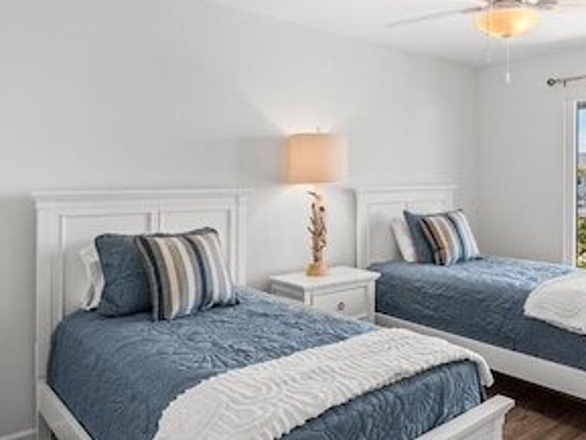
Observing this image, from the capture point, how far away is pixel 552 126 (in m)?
4.42

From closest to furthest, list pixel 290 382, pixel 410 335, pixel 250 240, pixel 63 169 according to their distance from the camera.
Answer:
pixel 290 382
pixel 410 335
pixel 63 169
pixel 250 240

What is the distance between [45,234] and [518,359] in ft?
8.47

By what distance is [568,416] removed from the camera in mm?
2929

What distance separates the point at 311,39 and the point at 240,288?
187 centimetres

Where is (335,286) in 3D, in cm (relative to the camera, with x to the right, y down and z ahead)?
(30, 42, 361)

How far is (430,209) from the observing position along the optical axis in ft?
15.4

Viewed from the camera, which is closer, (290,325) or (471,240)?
(290,325)

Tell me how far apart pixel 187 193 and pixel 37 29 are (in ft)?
3.57

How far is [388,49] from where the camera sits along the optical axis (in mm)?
4464

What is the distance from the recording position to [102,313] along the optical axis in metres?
2.94

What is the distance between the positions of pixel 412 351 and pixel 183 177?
2.05 m

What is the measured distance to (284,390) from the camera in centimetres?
176

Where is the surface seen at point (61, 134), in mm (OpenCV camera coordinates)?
(-1127, -447, 3256)

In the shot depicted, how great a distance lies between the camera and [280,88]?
3.94 meters

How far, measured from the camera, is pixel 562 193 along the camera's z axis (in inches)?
172

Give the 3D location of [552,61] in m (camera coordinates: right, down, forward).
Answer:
(2.22, -1.36, 4.37)

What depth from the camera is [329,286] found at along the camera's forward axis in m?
3.58

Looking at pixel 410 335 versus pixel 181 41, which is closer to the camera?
pixel 410 335

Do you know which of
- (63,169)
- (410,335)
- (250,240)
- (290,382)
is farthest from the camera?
(250,240)

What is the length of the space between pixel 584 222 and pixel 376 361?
3.25 m

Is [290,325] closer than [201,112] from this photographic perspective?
Yes

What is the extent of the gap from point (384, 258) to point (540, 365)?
174 cm
